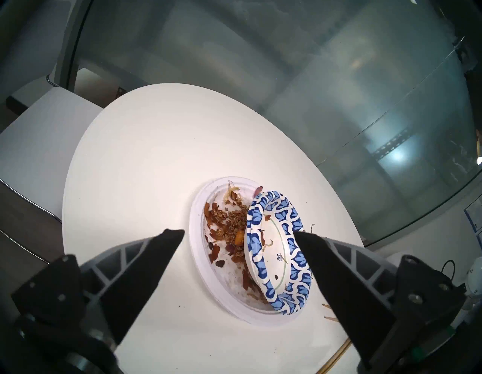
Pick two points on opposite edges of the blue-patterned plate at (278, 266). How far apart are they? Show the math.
True size ≈ 16.5 cm
Opposite edges: (265, 191), (287, 314)
Apparent size = √((287 − 265)² + (314 − 191)²) = 125 px
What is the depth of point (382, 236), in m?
1.62
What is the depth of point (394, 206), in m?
1.30
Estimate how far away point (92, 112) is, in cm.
57.2
